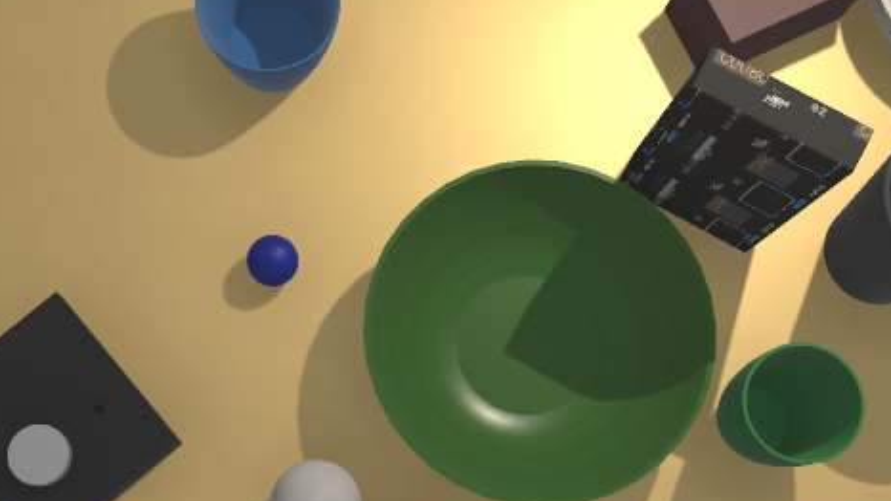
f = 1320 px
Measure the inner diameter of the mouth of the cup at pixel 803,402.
5.7 cm
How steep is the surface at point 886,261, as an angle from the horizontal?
83 deg
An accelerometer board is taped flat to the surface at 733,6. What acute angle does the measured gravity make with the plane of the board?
90 deg
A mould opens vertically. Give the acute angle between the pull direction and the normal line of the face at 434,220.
60 deg
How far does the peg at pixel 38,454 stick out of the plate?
0.8 cm
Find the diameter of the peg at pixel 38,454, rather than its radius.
3.2 cm
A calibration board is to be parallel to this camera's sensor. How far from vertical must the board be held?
75 deg
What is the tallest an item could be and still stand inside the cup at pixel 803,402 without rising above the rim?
7.8 cm
